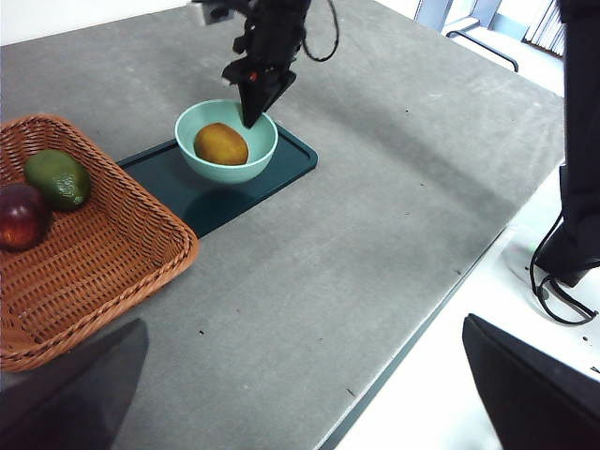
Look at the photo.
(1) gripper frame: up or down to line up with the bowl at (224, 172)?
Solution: For pointing at the bowl at (224, 172), the required vertical shift in gripper coordinates is down.
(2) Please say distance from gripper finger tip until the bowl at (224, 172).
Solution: From the fingertips, the distance to the bowl at (224, 172) comes to 40.3 cm.
